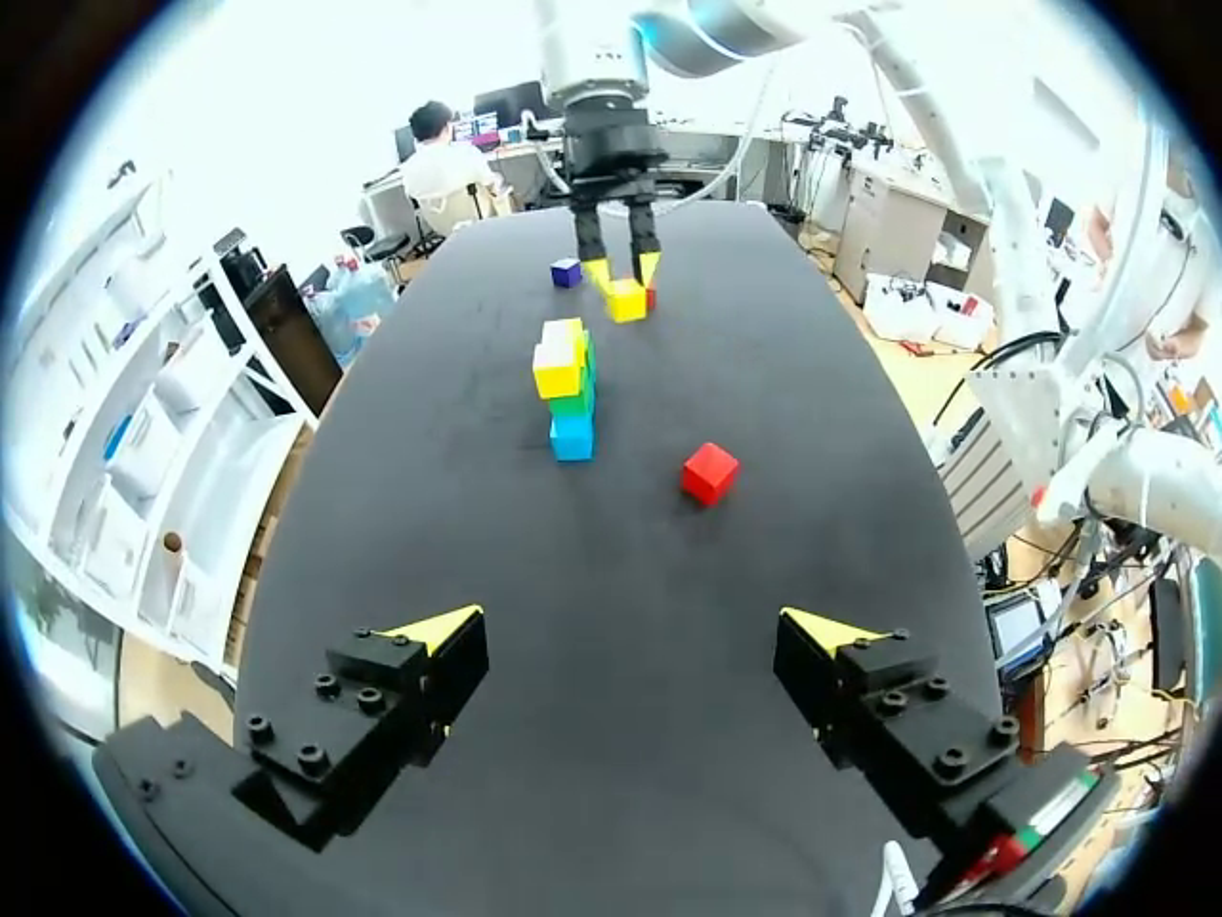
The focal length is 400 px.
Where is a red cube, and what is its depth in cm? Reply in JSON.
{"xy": [711, 469], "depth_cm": 29.3}
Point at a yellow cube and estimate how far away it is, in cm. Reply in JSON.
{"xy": [558, 373], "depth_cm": 28.1}
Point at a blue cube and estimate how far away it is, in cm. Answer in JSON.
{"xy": [566, 272], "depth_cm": 49.1}
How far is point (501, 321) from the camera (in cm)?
47.2
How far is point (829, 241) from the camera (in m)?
2.22
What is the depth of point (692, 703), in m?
0.22
